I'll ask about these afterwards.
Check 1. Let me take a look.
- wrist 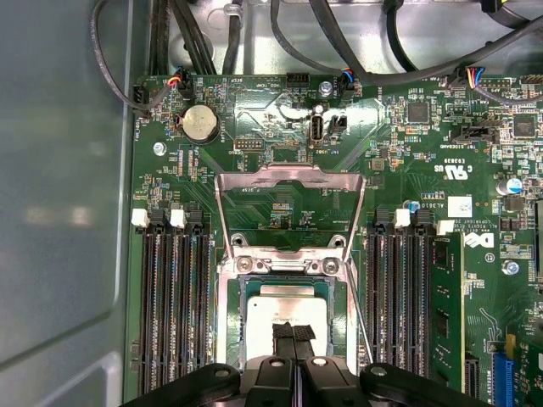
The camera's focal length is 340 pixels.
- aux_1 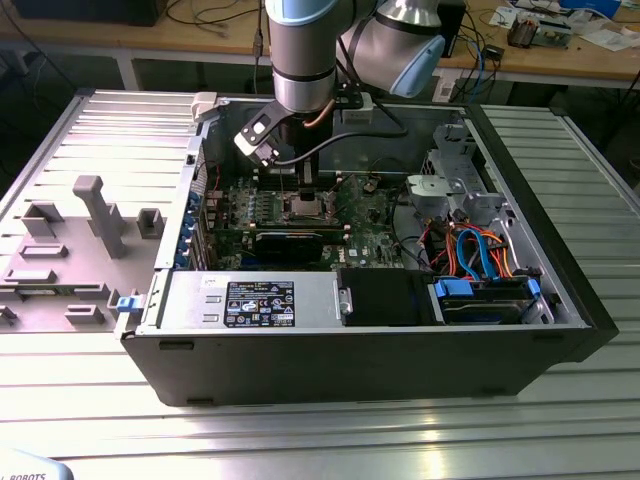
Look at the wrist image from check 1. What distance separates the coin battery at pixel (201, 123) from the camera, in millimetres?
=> Somewhere near 187 millimetres.
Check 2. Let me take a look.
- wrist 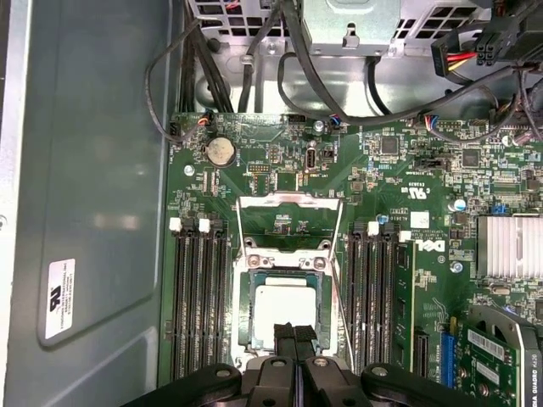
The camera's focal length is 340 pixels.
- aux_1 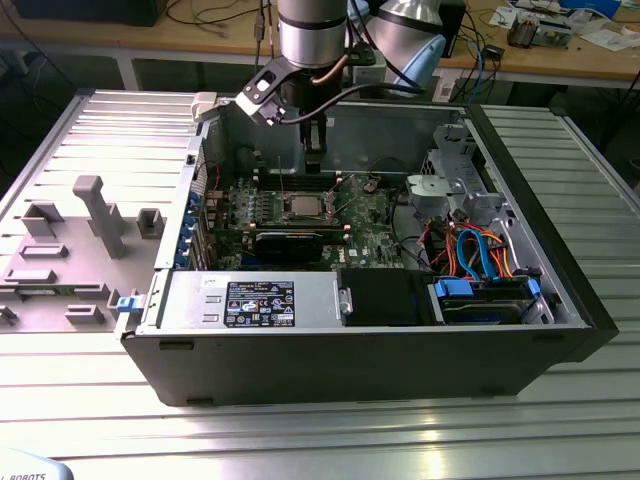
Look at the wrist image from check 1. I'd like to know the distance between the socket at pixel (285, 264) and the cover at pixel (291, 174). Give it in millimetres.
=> 67 millimetres or so.
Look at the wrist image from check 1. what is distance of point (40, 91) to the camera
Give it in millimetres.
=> Approximately 123 millimetres.
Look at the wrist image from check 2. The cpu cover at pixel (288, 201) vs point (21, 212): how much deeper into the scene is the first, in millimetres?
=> Around 129 millimetres, I think.
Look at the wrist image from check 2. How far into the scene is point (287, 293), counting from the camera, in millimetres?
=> It's roughly 233 millimetres from the lens.
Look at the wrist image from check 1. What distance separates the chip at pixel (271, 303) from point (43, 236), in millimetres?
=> Straight line: 108 millimetres.
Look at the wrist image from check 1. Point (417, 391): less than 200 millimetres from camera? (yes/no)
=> Yes.
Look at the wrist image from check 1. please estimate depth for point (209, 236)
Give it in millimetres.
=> It's 187 millimetres away.
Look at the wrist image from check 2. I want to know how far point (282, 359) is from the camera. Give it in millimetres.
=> The camera is 113 millimetres from point (282, 359).
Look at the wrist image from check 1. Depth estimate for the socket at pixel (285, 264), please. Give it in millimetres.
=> About 180 millimetres from the camera.
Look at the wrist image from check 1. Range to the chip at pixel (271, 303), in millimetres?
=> 177 millimetres, roughly.
